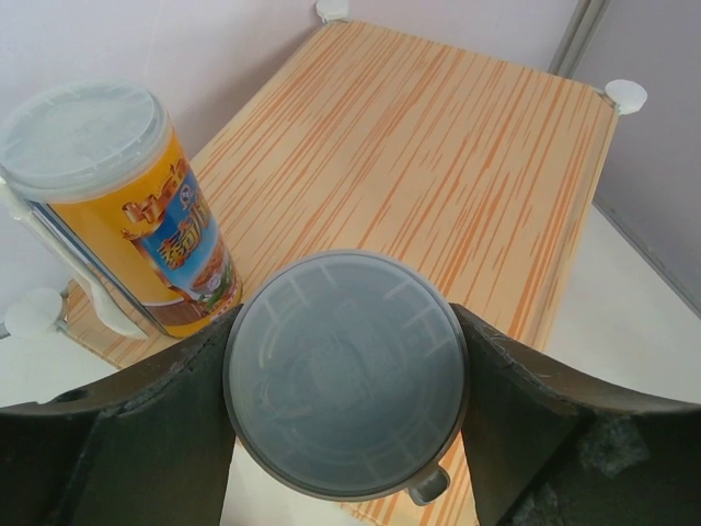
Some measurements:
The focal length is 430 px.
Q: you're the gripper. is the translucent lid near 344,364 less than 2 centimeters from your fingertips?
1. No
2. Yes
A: 1.
